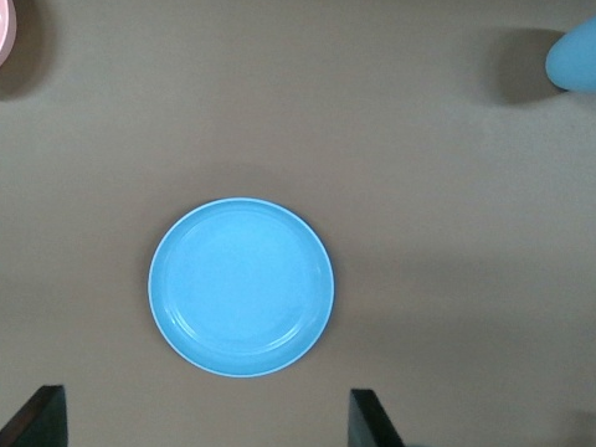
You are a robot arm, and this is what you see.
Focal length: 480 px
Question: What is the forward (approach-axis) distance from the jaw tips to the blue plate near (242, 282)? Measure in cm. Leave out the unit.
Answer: 36.3

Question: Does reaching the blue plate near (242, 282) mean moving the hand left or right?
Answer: right

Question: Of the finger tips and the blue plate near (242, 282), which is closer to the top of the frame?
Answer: the blue plate near (242, 282)

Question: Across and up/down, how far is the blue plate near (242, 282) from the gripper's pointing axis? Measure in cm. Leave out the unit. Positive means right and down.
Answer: 1.3, 4.5

